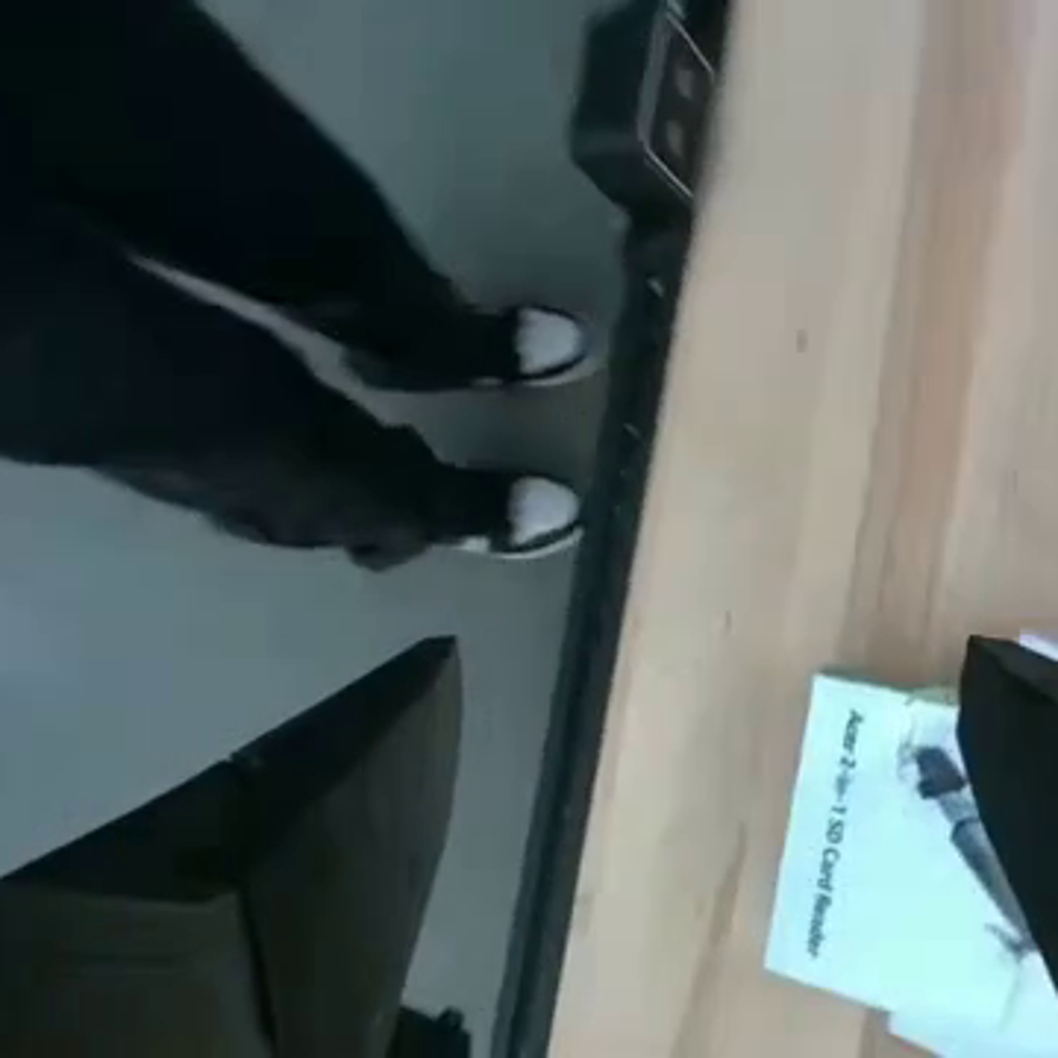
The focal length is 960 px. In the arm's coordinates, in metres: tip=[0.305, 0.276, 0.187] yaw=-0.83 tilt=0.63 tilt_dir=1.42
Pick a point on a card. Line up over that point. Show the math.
Card: at (938, 853)
Where the gripper would land: (950, 657)
Gap right in the image ≈ -0.003 m
Gap up in the image ≈ -0.055 m
Image right, in the arm's axes = (cos(yaw), sin(yaw)) = (cos(-0.83), sin(-0.83)) = (0.675, -0.738)
Image up, in the arm's axes = (-sin(yaw), cos(yaw)) = (0.738, 0.675)
Move = gap right × image right + gap up × image up = -0.003 × (0.675, -0.738) + (-0.055) × (0.738, 0.675) = (-0.043, -0.035) m
Target = tip + move = (0.305, 0.276) + (-0.043, -0.035) = (0.262, 0.241) m
Distance to move = √((-0.043)² + (-0.035)²) = 0.055 m
Lined up before the move (within 0.02 m)? 0.055 ≥ 0.02, so no
